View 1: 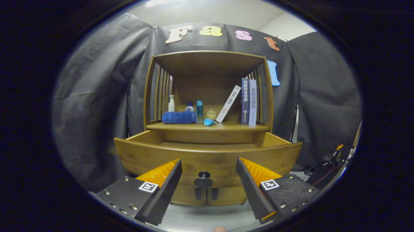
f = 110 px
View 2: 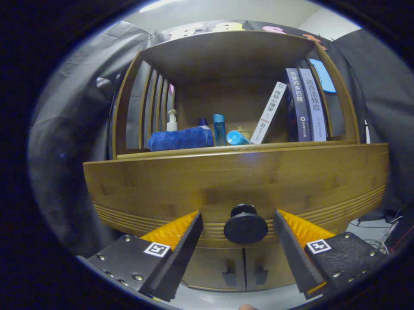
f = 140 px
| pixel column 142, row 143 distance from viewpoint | 38.5 centimetres |
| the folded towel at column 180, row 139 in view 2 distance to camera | 35.0 centimetres |
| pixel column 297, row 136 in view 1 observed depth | 87.5 centimetres |
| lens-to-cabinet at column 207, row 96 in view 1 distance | 73.0 centimetres |
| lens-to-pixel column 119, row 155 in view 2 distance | 28.8 centimetres |
